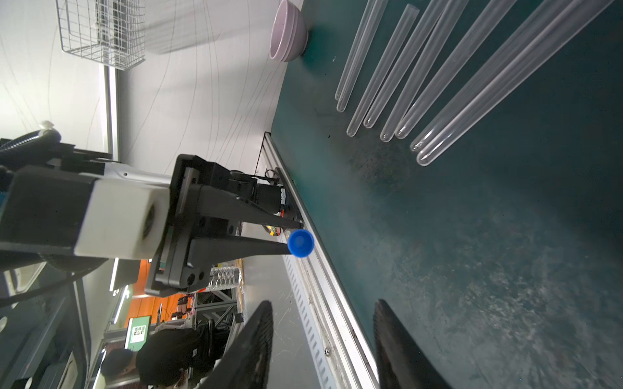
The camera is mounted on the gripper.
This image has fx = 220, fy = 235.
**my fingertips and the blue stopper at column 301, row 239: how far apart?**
It's 7.9 centimetres.

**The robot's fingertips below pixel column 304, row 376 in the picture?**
No.

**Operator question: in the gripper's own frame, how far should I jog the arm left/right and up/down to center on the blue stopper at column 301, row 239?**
Go 1.4 centimetres to the left and 2.2 centimetres down.

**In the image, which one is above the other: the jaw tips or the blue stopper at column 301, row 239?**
The blue stopper at column 301, row 239 appears above the jaw tips in the image.

